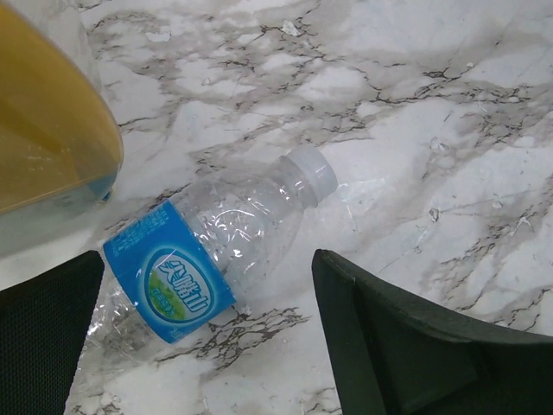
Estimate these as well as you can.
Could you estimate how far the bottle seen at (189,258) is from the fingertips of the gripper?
The fingertips are 0.8 inches from the bottle seen at (189,258).
